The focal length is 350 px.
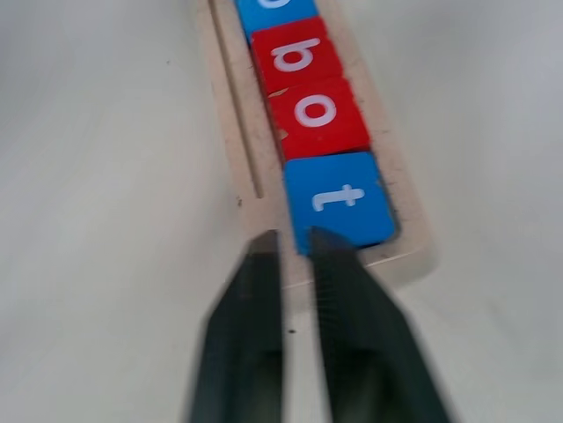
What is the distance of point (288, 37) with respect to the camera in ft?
0.420

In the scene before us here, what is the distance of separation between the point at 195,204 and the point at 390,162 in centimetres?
7.8

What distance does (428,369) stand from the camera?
0.203 ft

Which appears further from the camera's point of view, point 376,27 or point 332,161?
point 376,27

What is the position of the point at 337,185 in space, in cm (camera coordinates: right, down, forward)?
(1.9, -0.8, 10.7)

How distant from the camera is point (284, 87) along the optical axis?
0.383 ft

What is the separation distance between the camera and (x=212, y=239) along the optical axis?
139mm

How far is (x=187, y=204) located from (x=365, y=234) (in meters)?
0.078

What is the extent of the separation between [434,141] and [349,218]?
0.208 ft

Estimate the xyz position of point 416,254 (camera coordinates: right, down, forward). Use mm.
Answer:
(49, 15, 122)

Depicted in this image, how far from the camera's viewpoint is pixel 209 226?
141 millimetres

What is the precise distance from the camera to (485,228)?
126 millimetres

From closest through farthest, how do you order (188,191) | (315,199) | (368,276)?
1. (368,276)
2. (315,199)
3. (188,191)

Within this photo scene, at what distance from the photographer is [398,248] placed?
0.104 meters

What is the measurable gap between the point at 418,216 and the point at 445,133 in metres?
0.050

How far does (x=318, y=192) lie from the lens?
106 mm

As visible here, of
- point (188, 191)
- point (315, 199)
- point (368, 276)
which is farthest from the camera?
point (188, 191)

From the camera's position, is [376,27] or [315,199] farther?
[376,27]

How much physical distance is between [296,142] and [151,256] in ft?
0.248

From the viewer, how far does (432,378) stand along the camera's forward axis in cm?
6.1

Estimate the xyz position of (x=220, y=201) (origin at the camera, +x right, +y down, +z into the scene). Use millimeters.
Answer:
(-23, -4, 144)
